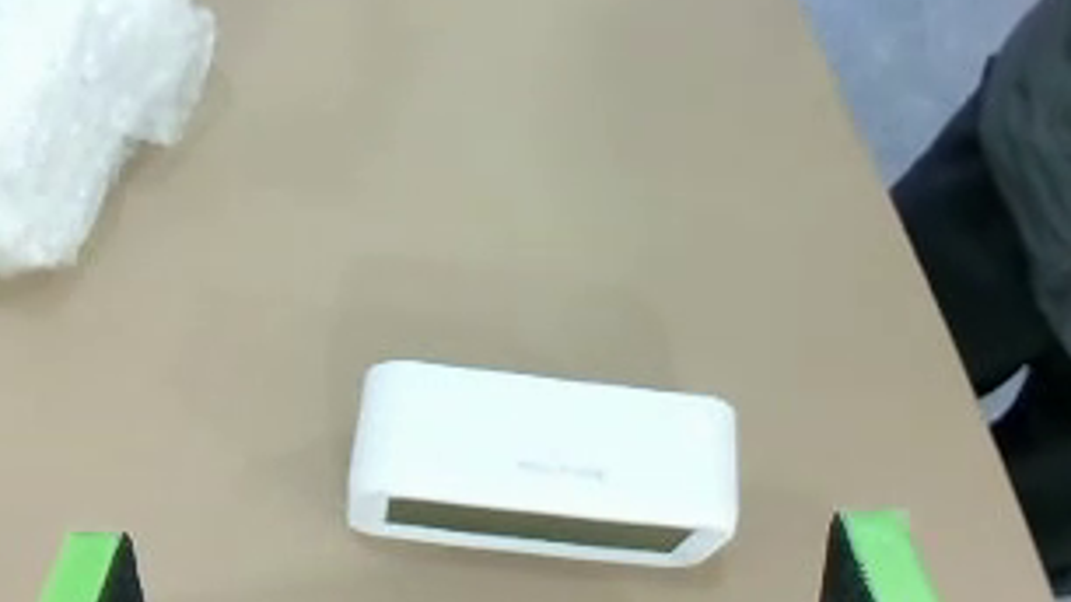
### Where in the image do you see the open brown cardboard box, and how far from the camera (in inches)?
No open brown cardboard box in view, so I can't say.

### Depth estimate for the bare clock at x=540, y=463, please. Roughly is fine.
17 inches

